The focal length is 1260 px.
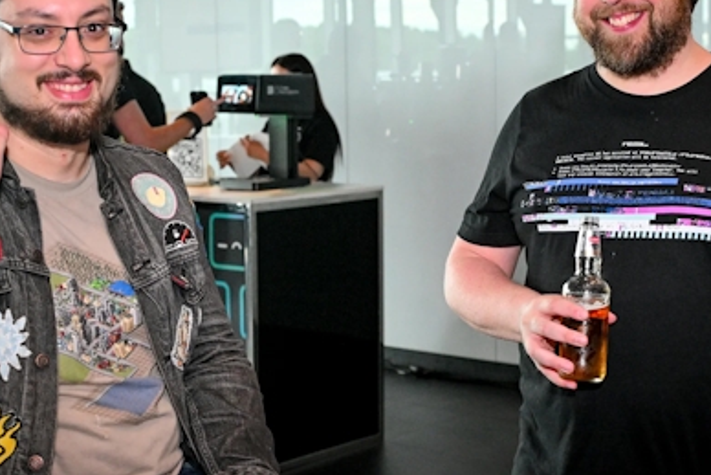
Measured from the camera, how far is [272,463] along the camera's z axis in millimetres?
2078

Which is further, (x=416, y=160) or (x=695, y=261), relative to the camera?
(x=416, y=160)

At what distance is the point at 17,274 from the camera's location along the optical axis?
1842 millimetres

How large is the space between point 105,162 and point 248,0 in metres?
5.11

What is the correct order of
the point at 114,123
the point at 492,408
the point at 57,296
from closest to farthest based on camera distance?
the point at 57,296, the point at 114,123, the point at 492,408

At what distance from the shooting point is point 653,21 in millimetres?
1962

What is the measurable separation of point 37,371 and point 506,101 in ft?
14.6

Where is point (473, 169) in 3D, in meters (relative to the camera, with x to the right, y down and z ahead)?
(0.57, -0.33, 6.13)

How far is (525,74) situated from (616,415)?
4.13 meters

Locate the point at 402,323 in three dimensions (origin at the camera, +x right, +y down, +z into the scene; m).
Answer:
(0.24, 0.44, 6.53)

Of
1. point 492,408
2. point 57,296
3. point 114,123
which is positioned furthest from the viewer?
point 492,408

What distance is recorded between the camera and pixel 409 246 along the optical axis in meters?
6.42

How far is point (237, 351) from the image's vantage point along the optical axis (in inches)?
83.4

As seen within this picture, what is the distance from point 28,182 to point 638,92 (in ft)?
3.21

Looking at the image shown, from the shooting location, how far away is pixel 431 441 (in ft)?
17.3

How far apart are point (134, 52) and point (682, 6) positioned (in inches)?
239

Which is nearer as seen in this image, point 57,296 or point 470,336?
point 57,296

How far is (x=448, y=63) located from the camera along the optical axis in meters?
6.22

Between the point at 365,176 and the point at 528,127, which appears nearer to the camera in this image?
the point at 528,127

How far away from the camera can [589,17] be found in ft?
6.59

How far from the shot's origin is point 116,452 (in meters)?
1.88

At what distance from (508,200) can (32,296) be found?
818mm

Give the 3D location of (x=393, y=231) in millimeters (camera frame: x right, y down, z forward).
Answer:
(193, -29, 6485)
